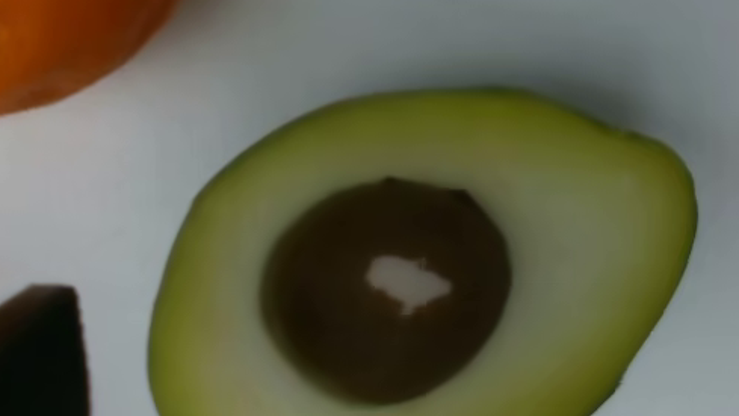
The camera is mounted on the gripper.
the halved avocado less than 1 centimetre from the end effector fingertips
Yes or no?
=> No
